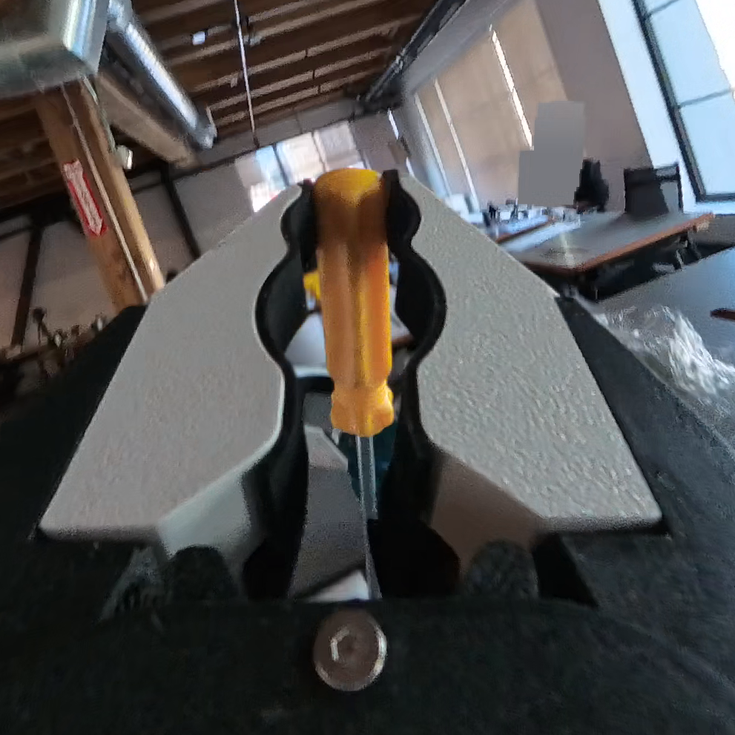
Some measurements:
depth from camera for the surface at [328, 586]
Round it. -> 0.42 m
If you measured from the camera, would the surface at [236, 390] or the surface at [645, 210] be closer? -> the surface at [236, 390]
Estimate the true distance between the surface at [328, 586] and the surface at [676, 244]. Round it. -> 3.05 m
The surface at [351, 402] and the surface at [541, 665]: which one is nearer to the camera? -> the surface at [541, 665]
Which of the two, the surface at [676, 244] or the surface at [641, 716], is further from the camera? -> the surface at [676, 244]
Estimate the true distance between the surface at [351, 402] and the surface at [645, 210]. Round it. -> 3.58 m
